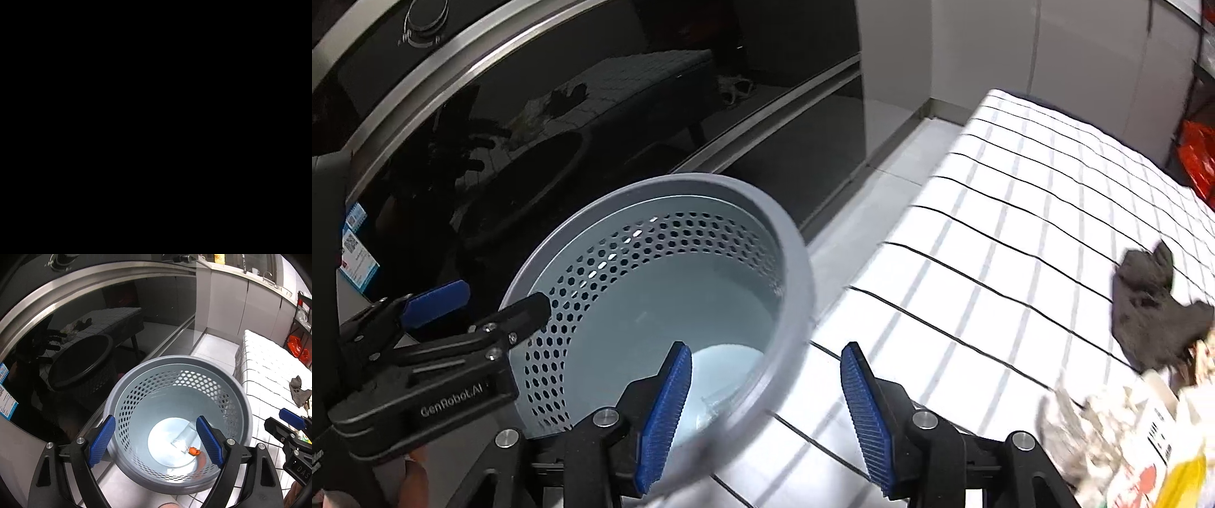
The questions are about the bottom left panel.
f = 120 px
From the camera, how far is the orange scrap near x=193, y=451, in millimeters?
338 millimeters
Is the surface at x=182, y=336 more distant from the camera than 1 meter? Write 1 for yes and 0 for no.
0
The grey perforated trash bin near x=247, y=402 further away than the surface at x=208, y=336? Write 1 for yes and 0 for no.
0
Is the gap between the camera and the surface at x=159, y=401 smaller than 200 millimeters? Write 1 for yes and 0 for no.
0
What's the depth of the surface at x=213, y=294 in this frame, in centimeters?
79.5 centimeters
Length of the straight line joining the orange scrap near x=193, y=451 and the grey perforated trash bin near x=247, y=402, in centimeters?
25.6 centimeters
